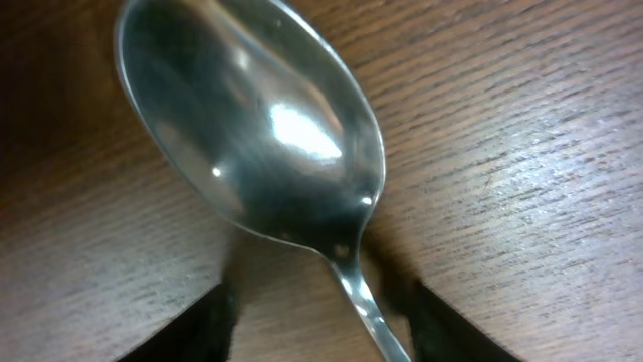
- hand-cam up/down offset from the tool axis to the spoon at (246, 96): 0.06 metres up
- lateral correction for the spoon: Left
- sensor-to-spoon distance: 0.07 metres
